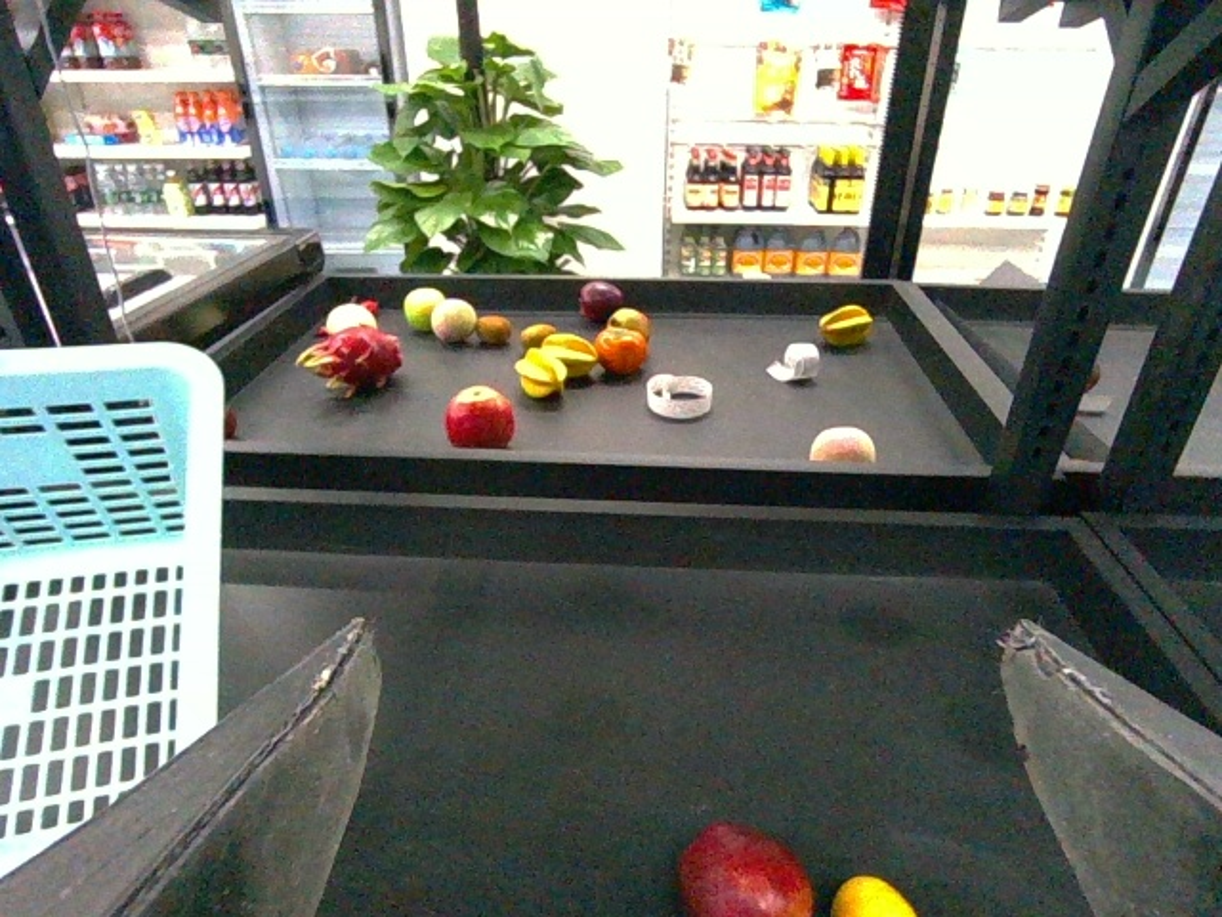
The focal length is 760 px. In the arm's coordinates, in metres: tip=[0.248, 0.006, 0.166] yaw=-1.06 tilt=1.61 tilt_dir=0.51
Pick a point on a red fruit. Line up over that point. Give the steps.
Red fruit: at (743, 874)
Where the gripper would land: below the image
Error right in the image ≈ 0.067 m
Error up in the image ≈ 0.222 m
Image right, in the arm's axes = (cos(yaw), sin(yaw)) = (cos(-1.06), sin(-1.06)) = (0.489, -0.872)
Image up, in the arm's axes = (-sin(yaw), cos(yaw)) = (0.872, 0.489)
Move = error right * image right + error up * image up = 0.067 * (0.489, -0.872) + 0.222 * (0.872, 0.489) = (0.226, 0.050) m
Target = tip + move = (0.248, 0.006) + (0.226, 0.050) = (0.474, 0.056) m
Length of the move = sqrt(0.226^2 + 0.050^2) = 0.231 m
Lined up before the move (within 0.02 m)? 0.231 >= 0.02, so no
